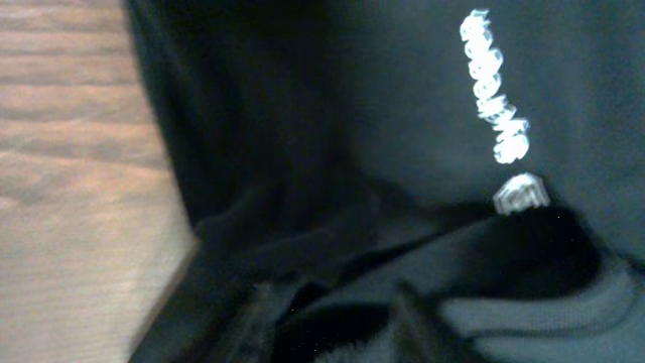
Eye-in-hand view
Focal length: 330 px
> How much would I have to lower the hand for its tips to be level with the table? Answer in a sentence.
I'd estimate 0.043 metres.
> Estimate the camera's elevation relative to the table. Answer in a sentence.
It's 0.134 metres up.
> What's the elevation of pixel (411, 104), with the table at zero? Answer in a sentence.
It's 0.000 metres up.
